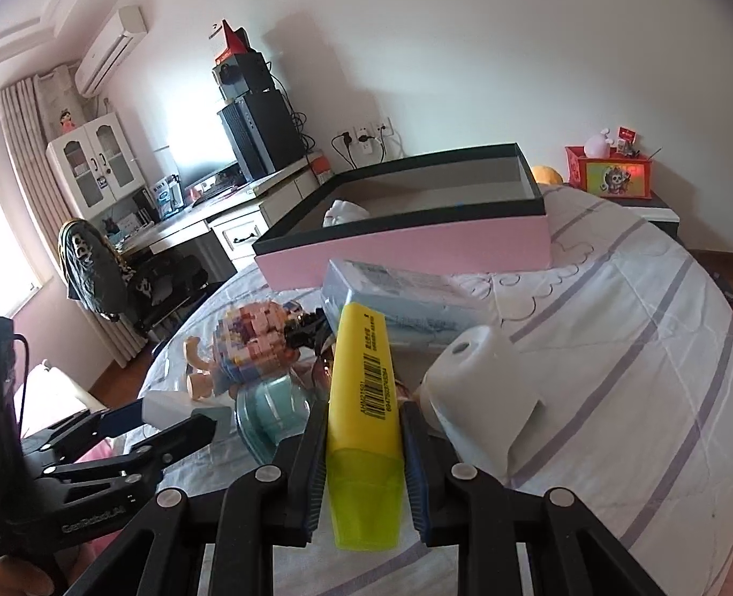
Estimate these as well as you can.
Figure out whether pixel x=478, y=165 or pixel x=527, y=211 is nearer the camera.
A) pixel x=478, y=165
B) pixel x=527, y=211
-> B)
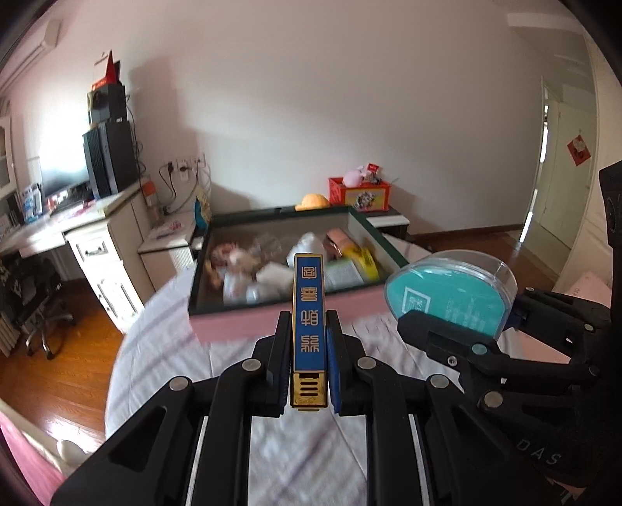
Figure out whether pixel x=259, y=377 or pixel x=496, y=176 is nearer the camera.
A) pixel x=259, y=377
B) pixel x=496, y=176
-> A)
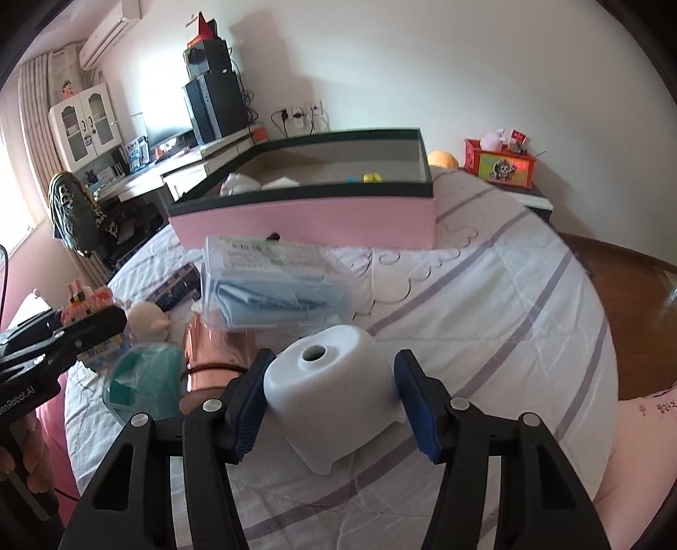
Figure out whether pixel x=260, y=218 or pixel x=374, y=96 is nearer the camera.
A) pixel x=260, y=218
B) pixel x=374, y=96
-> A)
